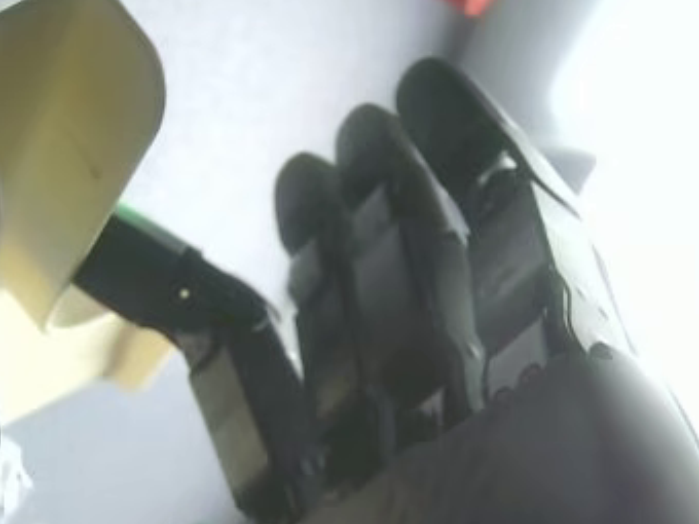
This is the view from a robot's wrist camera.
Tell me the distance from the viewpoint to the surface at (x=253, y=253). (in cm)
Looks like 33.1 cm.
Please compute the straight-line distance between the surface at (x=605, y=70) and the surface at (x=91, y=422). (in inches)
Somewhere around 11.4 in.
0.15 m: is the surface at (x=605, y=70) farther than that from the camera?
Yes.
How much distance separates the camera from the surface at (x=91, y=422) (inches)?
I'd say 11.3 in.
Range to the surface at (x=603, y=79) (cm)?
Roughly 34.7 cm from the viewpoint.
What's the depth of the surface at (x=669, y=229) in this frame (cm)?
The depth is 36.2 cm.
